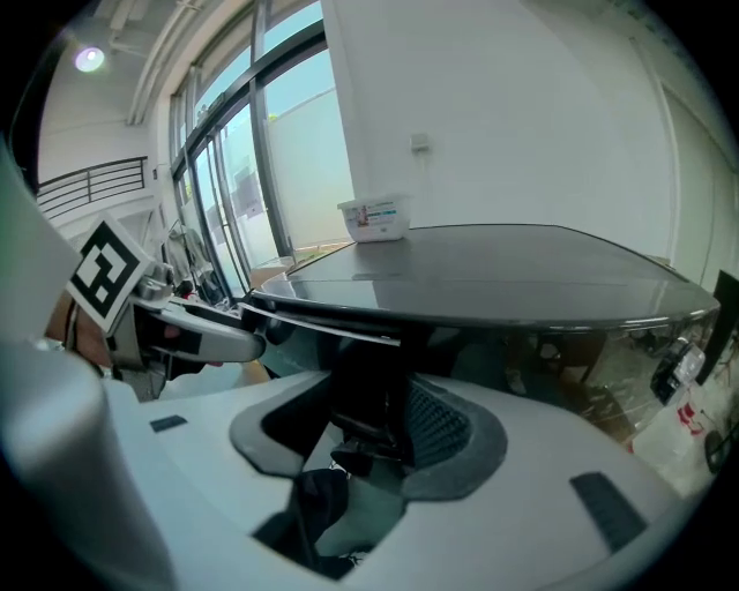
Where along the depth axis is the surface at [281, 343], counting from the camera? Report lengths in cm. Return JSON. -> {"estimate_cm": 12.2}
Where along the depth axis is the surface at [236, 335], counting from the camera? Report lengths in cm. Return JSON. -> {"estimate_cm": 12.0}
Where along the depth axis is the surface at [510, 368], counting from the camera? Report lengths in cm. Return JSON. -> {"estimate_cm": 7.7}
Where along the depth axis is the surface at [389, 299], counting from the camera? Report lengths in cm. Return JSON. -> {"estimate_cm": 11.1}
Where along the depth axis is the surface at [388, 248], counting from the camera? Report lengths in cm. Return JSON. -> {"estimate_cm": 22.9}
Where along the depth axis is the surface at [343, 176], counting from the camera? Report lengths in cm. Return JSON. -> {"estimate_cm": 107.3}
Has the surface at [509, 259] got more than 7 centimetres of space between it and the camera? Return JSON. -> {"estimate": true}
